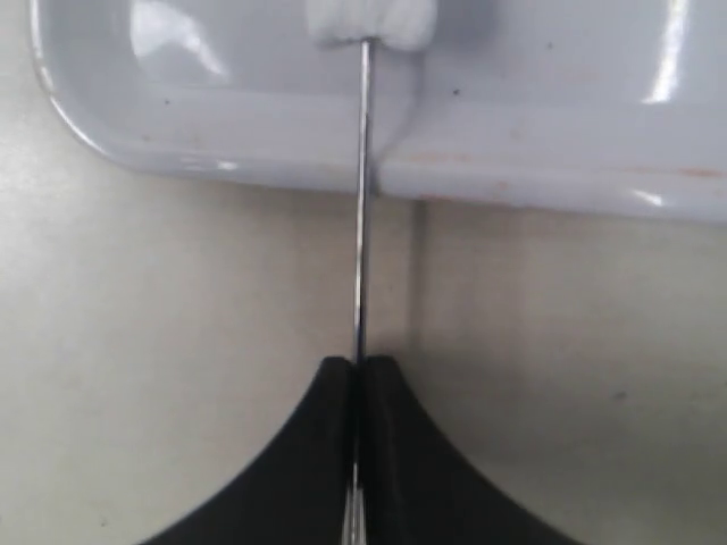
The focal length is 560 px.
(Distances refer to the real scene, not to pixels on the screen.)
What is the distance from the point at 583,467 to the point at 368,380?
5.8cm

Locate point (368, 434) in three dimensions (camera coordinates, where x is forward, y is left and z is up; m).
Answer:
(0.095, -0.001, -0.031)

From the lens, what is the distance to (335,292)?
13.6 cm

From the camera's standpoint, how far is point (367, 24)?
104mm

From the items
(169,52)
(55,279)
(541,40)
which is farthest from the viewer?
(55,279)

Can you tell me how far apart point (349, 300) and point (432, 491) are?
6.9 cm

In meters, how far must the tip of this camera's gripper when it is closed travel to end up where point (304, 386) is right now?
0.026

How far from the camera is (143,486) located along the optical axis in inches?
6.30

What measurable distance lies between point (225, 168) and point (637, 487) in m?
0.116

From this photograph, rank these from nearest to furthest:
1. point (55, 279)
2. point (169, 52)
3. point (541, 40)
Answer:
point (541, 40)
point (169, 52)
point (55, 279)

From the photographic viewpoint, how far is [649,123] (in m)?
0.111

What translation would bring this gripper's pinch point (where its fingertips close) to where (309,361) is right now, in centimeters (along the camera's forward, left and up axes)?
(2.0, 1.3, 0.4)

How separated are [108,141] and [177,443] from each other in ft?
0.270

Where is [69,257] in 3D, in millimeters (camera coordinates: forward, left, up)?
(156, 81, -2)

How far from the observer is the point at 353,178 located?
125 mm

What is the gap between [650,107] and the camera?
0.362 feet

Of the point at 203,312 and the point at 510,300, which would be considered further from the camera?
the point at 203,312

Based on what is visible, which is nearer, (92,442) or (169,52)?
(169,52)

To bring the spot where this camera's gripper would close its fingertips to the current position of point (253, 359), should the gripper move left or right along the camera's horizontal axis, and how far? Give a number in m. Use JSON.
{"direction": "left", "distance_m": 0.027}

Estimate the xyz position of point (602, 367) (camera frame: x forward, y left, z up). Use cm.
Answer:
(12.1, -5.2, -2.5)

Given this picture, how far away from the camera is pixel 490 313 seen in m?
0.126

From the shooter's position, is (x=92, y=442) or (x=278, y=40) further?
(x=92, y=442)

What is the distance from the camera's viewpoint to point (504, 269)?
124mm

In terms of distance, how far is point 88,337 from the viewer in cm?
15.8

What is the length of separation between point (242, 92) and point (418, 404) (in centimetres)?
8.4

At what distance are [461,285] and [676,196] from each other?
4.6 centimetres

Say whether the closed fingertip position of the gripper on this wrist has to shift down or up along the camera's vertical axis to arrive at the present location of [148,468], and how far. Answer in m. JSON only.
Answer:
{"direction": "down", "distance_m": 0.030}
